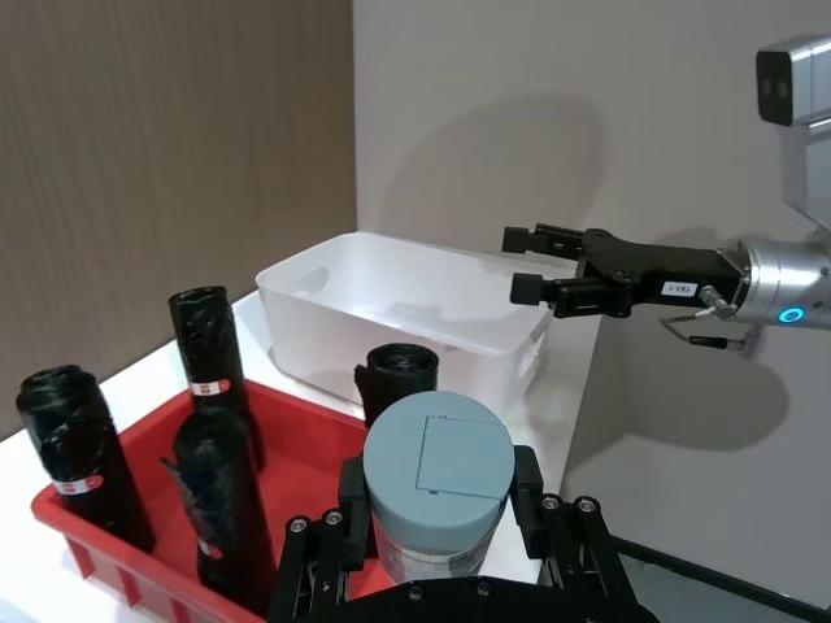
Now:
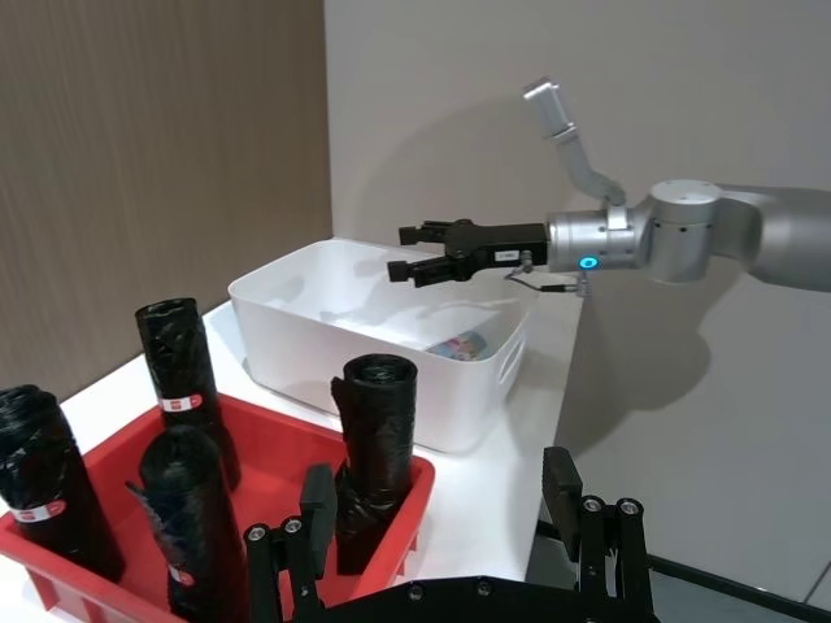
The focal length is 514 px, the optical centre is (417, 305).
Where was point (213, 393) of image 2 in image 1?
[240, 379]
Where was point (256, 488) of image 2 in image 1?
[280, 471]
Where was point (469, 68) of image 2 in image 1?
[495, 62]
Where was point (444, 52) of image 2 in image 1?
[471, 47]
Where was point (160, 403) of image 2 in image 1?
[190, 386]
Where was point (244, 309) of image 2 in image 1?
[271, 299]
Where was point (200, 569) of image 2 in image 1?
[228, 543]
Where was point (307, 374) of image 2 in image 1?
[330, 363]
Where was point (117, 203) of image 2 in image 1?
[151, 194]
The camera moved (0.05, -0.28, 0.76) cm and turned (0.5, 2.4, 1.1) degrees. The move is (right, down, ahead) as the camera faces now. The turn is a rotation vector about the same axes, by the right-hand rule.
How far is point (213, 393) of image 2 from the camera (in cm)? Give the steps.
In image 1: (240, 379)
Lens distortion: small
Corrected for the turn = (240, 379) rotated by (-0.5, -2.4, -1.1) degrees = (217, 388)
Parallax in y = 388 − 393 = -5 px, too small to triangulate
Estimated depth ≈ 41.8 cm
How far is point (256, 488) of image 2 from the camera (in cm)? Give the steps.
In image 1: (280, 471)
Lens distortion: small
Corrected for the turn = (280, 471) rotated by (-0.5, -2.4, -1.1) degrees = (260, 481)
Parallax in y = 481 − 488 = -7 px, too small to triangulate
Estimated depth ≈ 43.6 cm
